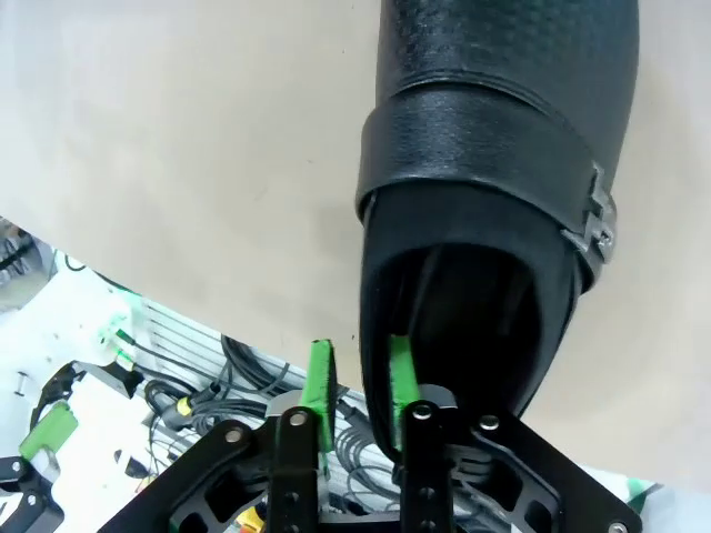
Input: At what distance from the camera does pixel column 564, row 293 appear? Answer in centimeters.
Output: Estimated at 9.7 centimeters.
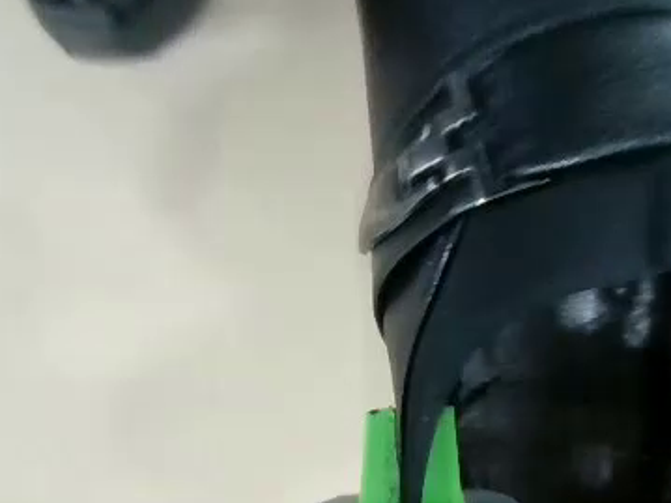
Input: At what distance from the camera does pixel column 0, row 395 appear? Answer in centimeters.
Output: Estimated at 36.5 centimeters.
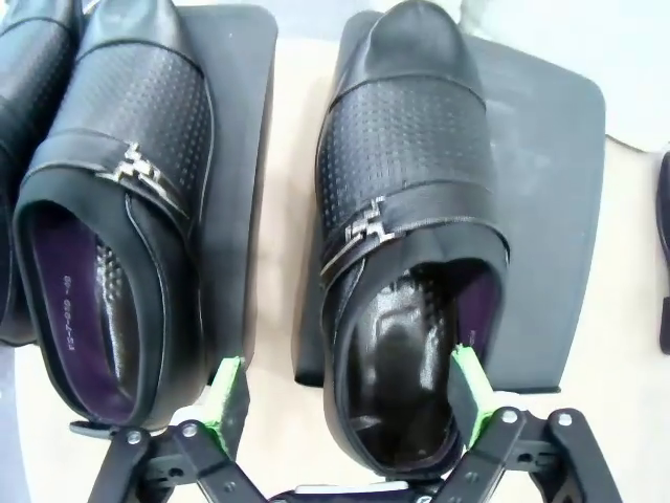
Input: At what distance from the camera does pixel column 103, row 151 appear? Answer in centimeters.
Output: Estimated at 13.0 centimeters.
